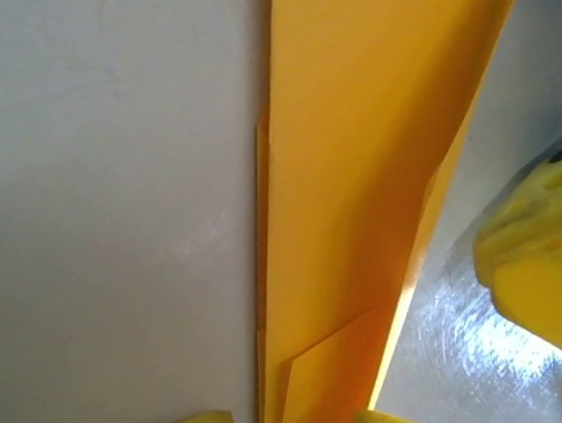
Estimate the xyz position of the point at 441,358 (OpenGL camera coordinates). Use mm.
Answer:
(46, -42, -142)

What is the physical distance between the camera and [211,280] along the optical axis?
0.086 m

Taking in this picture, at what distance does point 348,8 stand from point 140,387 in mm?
75

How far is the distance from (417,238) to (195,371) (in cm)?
6.2

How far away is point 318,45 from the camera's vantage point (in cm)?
9.1

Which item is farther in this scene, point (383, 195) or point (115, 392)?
point (383, 195)

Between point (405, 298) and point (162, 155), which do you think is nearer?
point (162, 155)

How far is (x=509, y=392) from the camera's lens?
181mm

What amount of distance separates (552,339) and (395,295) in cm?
3.4

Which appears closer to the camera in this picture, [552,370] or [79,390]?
[79,390]

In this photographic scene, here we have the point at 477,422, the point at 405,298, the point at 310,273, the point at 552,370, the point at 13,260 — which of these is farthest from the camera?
the point at 552,370

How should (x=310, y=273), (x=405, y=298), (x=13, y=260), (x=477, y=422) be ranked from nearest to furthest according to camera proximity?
(x=13, y=260), (x=310, y=273), (x=405, y=298), (x=477, y=422)

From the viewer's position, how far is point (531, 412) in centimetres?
20.0

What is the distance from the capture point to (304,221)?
0.095 meters

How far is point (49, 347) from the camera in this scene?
7.0 centimetres

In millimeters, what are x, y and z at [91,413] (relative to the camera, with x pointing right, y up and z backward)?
(-29, -31, -76)

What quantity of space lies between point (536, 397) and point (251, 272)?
167mm

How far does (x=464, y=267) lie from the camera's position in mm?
140

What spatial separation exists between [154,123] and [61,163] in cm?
1.4

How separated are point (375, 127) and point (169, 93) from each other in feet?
0.151

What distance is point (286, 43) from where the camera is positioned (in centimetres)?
8.6

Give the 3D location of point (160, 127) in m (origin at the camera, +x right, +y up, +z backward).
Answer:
(-0.017, 0.012, -0.075)

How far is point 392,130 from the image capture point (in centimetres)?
10.8
